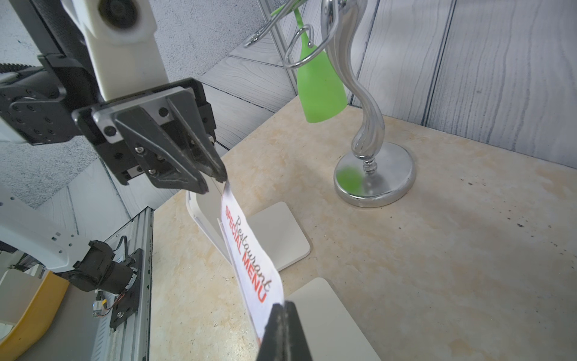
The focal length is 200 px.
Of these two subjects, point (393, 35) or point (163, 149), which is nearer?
point (163, 149)

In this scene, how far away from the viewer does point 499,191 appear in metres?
0.29

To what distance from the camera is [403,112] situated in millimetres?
459

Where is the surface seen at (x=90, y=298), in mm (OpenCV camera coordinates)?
(-552, 281, 572)

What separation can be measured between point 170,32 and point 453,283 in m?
0.81

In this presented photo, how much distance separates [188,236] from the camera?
0.55 meters

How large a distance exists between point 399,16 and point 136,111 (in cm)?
44.7

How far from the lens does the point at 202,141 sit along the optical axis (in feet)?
0.50

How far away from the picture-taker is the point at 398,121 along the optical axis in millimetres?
459

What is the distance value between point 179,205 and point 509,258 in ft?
2.49

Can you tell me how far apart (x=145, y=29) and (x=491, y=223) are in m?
0.42

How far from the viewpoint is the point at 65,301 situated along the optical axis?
2.038 ft

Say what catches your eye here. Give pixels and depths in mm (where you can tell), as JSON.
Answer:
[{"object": "green glass", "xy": [320, 90]}, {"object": "chrome stand", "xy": [368, 124], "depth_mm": 317}]

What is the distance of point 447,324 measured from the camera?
23.3 centimetres

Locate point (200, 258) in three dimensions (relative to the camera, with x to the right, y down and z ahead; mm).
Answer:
(-199, 147, 477)

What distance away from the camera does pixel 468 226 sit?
0.28 meters

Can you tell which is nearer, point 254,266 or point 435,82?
point 254,266
